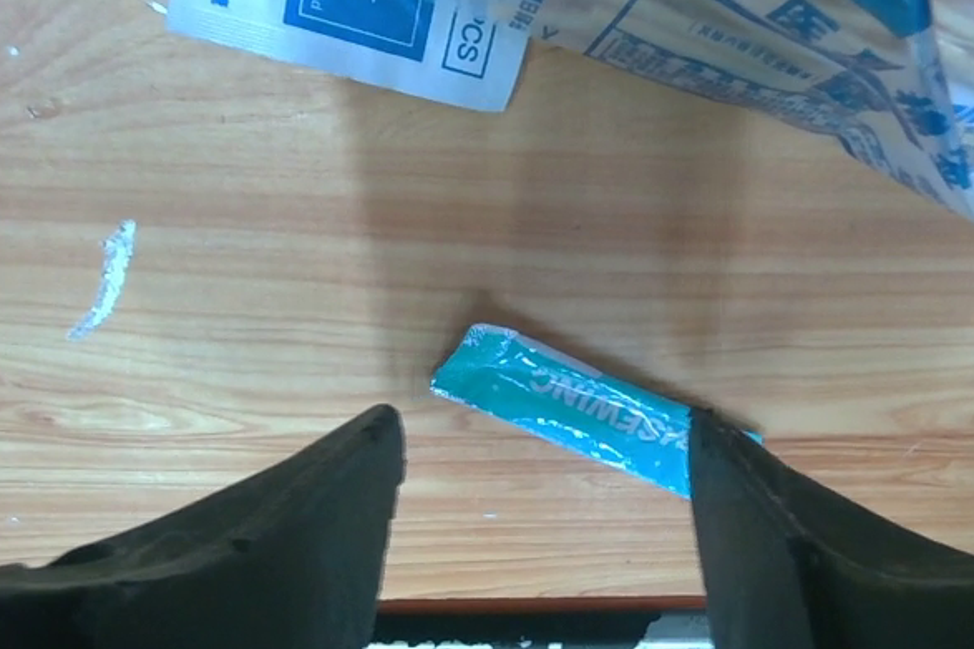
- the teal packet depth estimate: 5.8 in
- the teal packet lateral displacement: Left by 0.2 in
